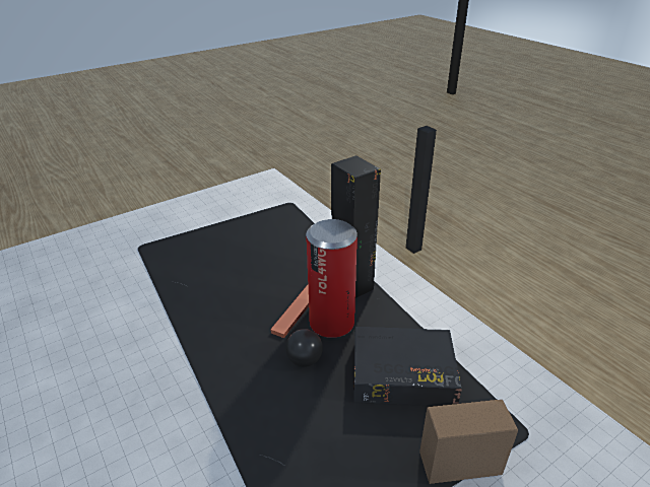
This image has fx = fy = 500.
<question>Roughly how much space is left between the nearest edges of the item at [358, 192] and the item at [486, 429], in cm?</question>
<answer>22 cm</answer>
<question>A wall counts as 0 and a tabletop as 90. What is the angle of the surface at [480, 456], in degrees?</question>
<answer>0°</answer>
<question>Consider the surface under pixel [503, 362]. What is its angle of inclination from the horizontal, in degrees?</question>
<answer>0°</answer>
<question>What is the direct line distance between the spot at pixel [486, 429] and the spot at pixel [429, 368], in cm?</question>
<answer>11 cm</answer>
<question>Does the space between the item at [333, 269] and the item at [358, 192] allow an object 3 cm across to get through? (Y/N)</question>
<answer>N</answer>
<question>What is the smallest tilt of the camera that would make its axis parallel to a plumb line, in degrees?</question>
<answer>55°</answer>
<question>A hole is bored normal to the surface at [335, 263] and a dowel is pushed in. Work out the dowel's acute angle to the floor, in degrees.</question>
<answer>0°</answer>
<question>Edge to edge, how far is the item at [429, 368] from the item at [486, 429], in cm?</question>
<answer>4 cm</answer>
